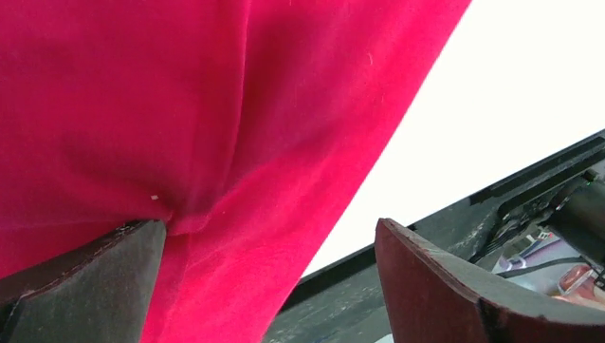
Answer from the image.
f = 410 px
**Question:** Could you tell me how far apart the point at (149, 105) and the point at (458, 23) really are?
**Answer:** 13.4 cm

**Question:** What is the distance between the camera and the point at (413, 307)?
**Answer:** 10.8 cm

**Question:** Is the point at (257, 316) at less than 10 cm from the camera? Reply YES or NO.
**Answer:** NO

**Question:** How distant is the point at (257, 316) from the point at (152, 119)?
**Answer:** 12.7 cm

**Question:** How far is the point at (152, 119) from where the picture was taken?
**Answer:** 12.3 cm

**Question:** Which object has the greater depth, the point at (149, 105) or the point at (506, 314)?
**Answer:** the point at (149, 105)

**Question:** How far back from the lens is the point at (458, 23)?
**Answer:** 17.9 cm

